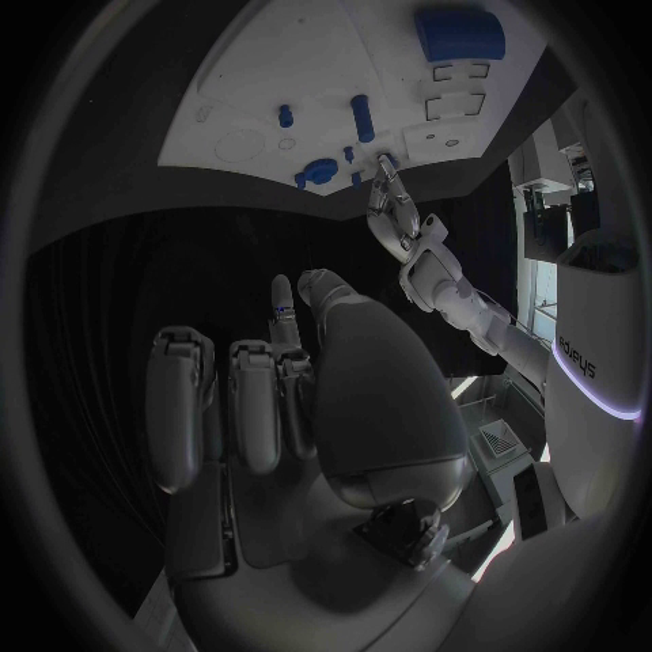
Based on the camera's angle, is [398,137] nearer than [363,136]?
No

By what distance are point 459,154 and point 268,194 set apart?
40.3 centimetres

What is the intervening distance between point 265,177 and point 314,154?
9.3 cm

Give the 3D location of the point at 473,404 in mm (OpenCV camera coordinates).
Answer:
(2280, 957, 2097)

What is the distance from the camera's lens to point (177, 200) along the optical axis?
0.734 feet

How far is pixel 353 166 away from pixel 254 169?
186mm

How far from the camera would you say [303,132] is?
0.180 metres

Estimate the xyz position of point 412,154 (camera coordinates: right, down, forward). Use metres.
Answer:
(0.160, -0.245, 0.247)

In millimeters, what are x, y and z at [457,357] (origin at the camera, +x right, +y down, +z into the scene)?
(1030, 201, 1163)

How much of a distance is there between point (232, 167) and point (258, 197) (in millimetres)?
150

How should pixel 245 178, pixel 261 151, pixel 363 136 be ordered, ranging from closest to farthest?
pixel 363 136 < pixel 261 151 < pixel 245 178

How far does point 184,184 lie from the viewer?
7.65 inches

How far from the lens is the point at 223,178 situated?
0.229 metres

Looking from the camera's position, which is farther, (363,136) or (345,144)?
(345,144)

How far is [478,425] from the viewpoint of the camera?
1.938m

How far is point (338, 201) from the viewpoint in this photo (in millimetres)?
529

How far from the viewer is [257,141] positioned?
17.3cm

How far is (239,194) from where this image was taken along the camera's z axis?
12.03 inches

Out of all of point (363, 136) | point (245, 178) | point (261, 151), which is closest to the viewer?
point (363, 136)

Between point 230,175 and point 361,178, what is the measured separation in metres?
0.276

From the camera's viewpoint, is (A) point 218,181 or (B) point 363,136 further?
(A) point 218,181

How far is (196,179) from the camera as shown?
201 millimetres
